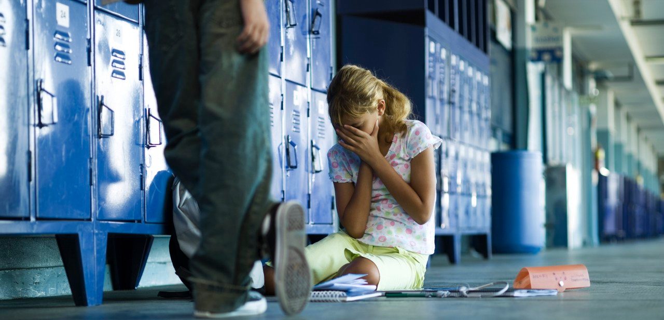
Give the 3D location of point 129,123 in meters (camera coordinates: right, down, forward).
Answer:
(-0.74, -0.13, 2.96)

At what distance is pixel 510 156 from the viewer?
8.80 m

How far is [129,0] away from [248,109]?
0.58 meters

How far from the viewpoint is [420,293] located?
271 centimetres

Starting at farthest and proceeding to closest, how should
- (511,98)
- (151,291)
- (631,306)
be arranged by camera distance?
(511,98)
(151,291)
(631,306)

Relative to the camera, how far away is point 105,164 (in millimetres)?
2793

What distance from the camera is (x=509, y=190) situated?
8.80m

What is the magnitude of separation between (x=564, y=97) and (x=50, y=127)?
500 inches

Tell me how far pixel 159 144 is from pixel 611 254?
265 inches

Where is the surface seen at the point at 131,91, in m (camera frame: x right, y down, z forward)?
(-0.74, -0.26, 2.98)

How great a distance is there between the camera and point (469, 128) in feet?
23.1

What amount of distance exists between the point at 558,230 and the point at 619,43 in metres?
5.12

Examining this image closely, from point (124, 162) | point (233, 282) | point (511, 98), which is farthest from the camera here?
point (511, 98)

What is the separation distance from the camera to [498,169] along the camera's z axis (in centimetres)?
891

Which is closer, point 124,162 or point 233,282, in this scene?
point 233,282

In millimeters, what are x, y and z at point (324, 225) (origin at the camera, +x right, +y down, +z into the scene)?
(-41, 360, 4406)

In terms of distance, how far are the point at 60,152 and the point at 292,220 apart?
1012 millimetres

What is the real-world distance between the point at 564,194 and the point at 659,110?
14.4m

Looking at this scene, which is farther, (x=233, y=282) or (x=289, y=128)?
(x=289, y=128)

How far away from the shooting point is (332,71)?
4.64 metres

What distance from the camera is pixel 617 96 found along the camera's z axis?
2084 centimetres

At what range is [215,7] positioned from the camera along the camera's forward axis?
1995 mm

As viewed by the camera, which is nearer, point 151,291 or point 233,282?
point 233,282
